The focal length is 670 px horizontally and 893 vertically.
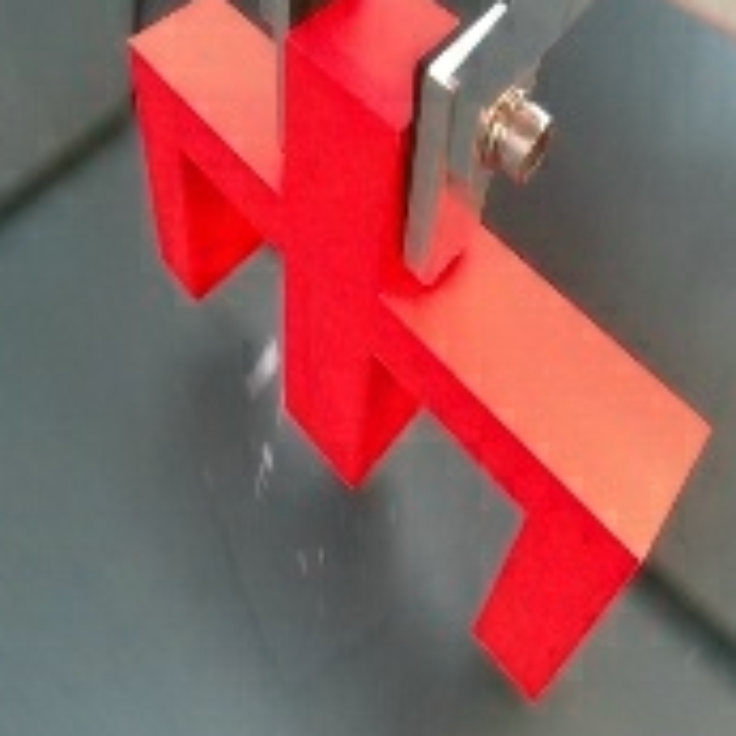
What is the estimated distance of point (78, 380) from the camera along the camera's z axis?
23.5 centimetres

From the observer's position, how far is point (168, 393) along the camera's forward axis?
23.6 cm

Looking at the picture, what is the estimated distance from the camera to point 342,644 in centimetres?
20.1

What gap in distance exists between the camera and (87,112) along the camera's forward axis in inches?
11.14

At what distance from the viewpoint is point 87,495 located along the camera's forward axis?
0.215 meters

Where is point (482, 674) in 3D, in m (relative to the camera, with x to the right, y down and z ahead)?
(0.033, 0.067, 0.201)

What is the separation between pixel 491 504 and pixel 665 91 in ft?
0.368

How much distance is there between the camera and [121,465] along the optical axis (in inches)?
8.70

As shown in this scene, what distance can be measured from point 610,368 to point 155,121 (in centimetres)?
13.2

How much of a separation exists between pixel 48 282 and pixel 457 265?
0.178 m

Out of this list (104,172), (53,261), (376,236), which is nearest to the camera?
(376,236)

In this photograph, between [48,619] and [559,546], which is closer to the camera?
[559,546]

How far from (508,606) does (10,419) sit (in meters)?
0.172

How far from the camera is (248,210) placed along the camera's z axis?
171 millimetres

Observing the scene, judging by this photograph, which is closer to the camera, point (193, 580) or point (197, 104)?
point (197, 104)

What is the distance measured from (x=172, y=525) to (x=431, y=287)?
0.113m

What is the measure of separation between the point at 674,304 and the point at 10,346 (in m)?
0.228

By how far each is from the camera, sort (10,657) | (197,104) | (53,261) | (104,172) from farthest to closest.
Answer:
(104,172) > (53,261) > (10,657) > (197,104)

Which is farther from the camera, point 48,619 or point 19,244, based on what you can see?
point 19,244

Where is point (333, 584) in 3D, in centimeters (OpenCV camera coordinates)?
(-1.1, 5.0, 20.9)

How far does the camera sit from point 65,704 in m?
0.187

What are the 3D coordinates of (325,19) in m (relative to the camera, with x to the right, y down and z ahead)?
(-0.009, -0.053, 0.131)

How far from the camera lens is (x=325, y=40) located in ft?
0.419
